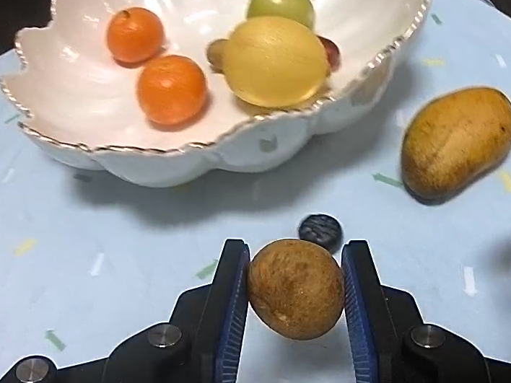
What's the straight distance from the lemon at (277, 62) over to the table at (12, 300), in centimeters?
about 20.3 centimeters
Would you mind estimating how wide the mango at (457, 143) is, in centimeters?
about 4.7 centimeters
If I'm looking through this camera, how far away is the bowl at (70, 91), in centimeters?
about 28.8 centimeters
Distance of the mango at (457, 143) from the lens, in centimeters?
about 20.9 centimeters
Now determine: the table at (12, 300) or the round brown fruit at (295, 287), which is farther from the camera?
the table
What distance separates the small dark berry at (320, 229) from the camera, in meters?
about 0.206 meters
